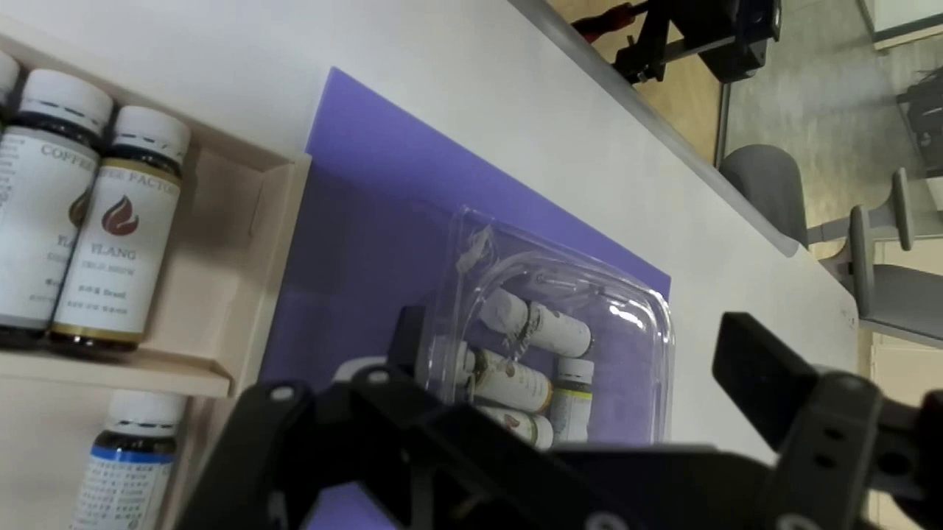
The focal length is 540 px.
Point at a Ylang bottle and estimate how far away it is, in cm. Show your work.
Pixel: (121, 249)
Edge pixels: (92, 347), (158, 111)
Apparent size = √((158 - 92)² + (347 - 111)²) = 245 px
Actual size ≈ 7.7 cm
Depth = focal length × actual size / apparent size = 540 × 7.7 / 245 = 17.0 cm
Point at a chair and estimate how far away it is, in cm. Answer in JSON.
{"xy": [782, 192], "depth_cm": 155.0}
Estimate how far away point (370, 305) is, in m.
0.25
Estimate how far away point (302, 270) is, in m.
0.23
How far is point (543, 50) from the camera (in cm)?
35.1
